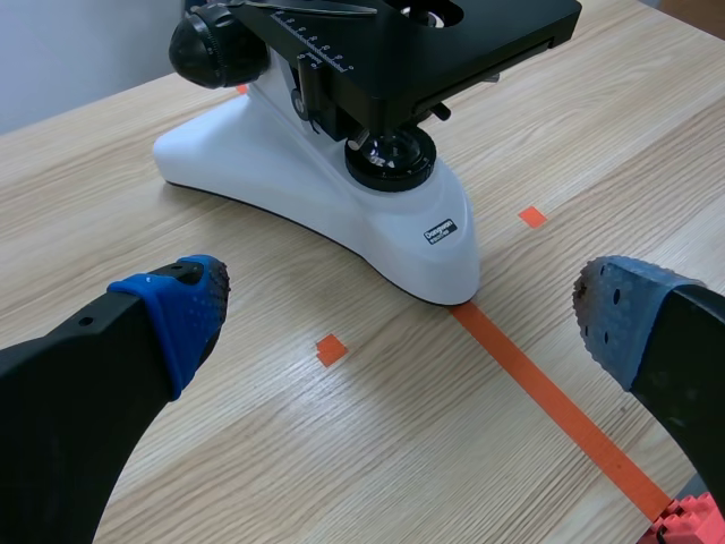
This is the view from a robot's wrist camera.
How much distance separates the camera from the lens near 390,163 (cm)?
Roughly 30.4 centimetres from the viewpoint.
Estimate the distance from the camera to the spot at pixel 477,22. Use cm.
It's 22.2 centimetres away.
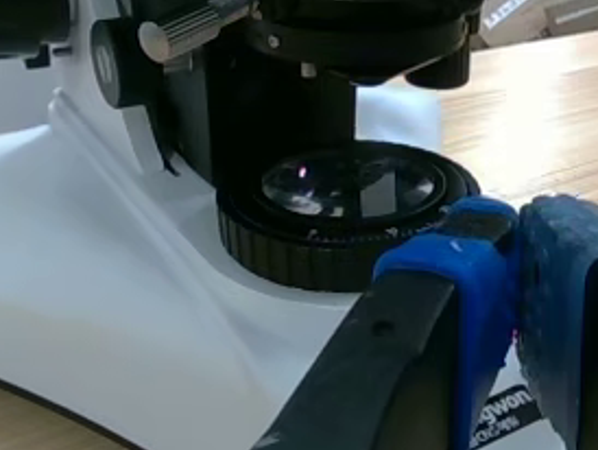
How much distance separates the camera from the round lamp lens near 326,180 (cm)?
Roughly 21.1 centimetres from the viewpoint.
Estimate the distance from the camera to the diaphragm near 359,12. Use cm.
It's 17.8 centimetres away.
